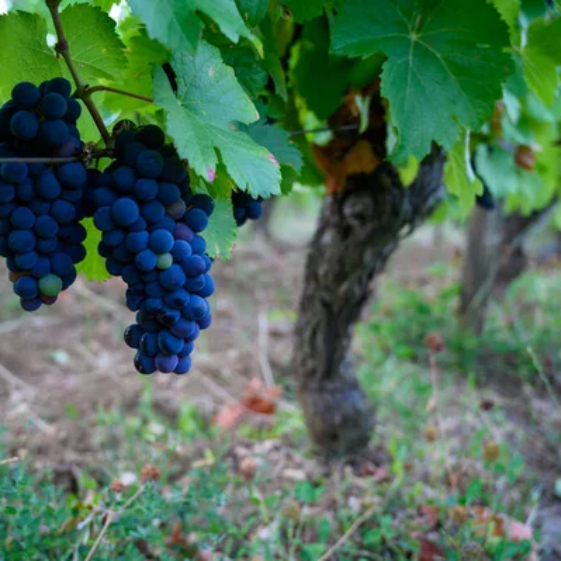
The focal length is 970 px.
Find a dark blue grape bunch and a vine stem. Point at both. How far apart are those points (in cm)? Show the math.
Dark blue grape bunch: at (156, 246), depth ~ 56.7 cm
Vine stem: at (117, 92), depth ~ 58.3 cm
Difference across the image ~ 9.7 cm
Depth difference = 58.3 - 56.7 = 1.6 cm
Distance = sqrt(difference across the image**2 + depth difference**2) = sqrt(9.7**2 + 1.6**2) = 9.8 cm
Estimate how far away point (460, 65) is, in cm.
71.4
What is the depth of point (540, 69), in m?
0.854
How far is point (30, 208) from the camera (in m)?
0.571
